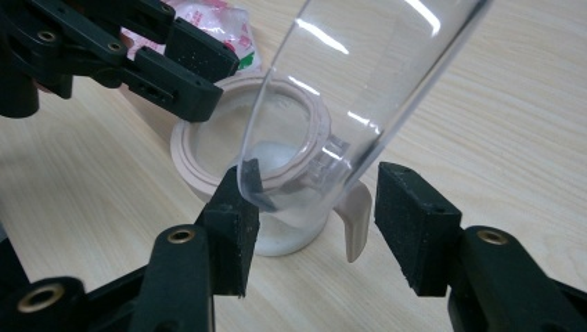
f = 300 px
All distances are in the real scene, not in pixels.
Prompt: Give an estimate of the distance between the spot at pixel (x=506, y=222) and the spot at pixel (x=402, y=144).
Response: 8.8 cm

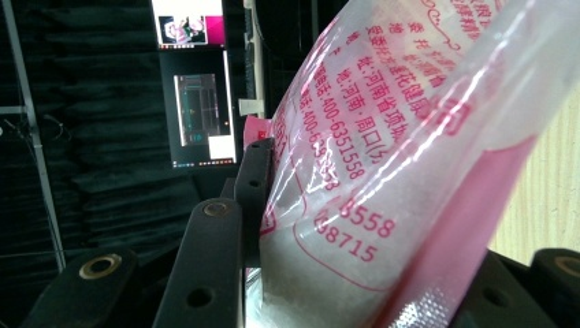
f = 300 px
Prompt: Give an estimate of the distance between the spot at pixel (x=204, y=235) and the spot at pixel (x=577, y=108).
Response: 26.6 cm

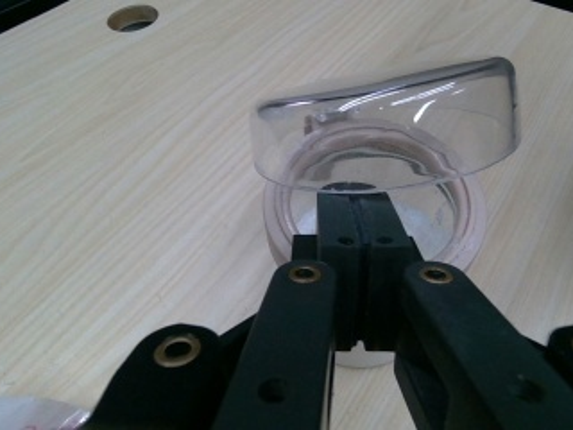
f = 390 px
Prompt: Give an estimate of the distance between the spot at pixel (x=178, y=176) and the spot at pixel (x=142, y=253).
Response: 6.1 cm

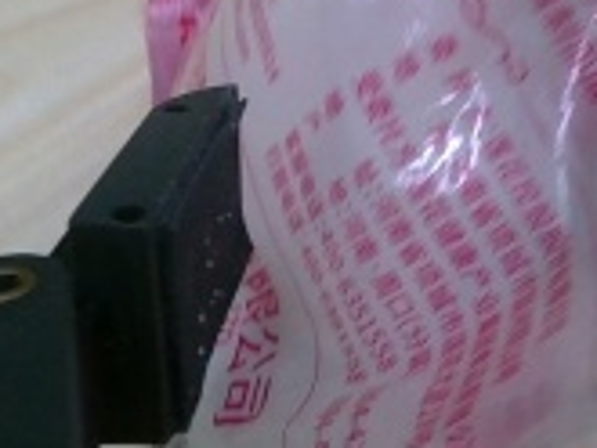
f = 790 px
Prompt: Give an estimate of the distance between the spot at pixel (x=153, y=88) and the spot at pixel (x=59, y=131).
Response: 2.4 cm

